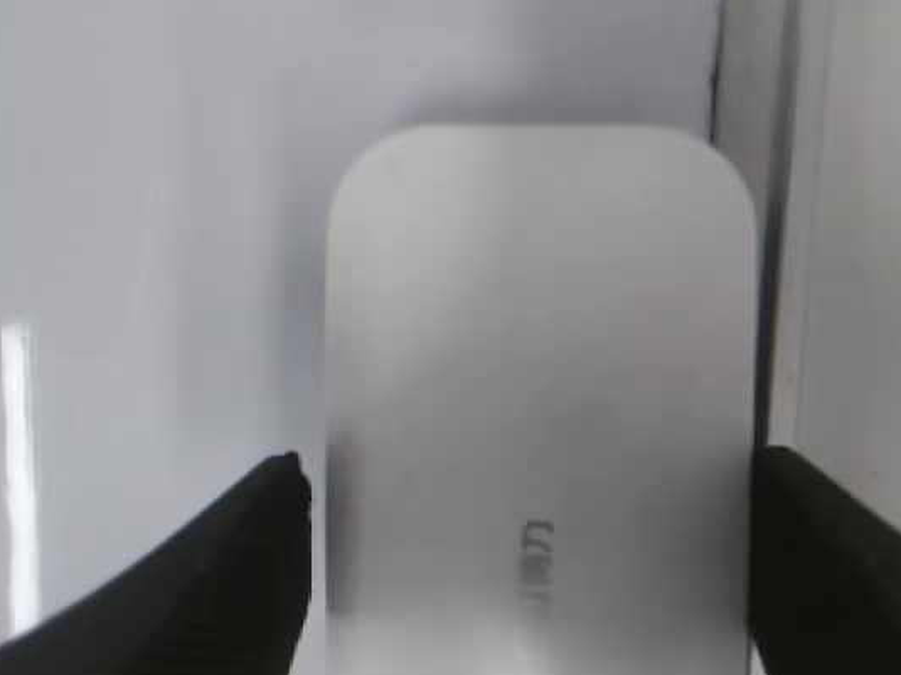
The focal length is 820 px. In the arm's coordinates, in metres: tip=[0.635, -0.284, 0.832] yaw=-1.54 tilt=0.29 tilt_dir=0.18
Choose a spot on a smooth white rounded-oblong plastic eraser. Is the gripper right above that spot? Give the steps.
Smooth white rounded-oblong plastic eraser: at (543, 467)
Going straight down, the gripper lands at: (522, 505)
Offset right in the image ~ 0.002 m
Offset up in the image ~ 0.008 m
Image right, in the arm's axes = (cos(yaw), sin(yaw)) = (cos(-1.54), sin(-1.54)) = (0.031, -1.000)
Image up, in the arm's axes = (-sin(yaw), cos(yaw)) = (1.000, 0.031)
Move = offset right * image right + offset up * image up = 0.002 * (0.031, -1.000) + 0.008 * (1.000, 0.031) = (0.008, -0.002) m
New position = tip + move = (0.635, -0.284) + (0.008, -0.002) = (0.643, -0.286) m
Length of the move = sqrt(0.008**2 + (-0.002)**2) = 0.008 m
Lined up (within 0.02 m)? 0.008 < 0.02, so yes
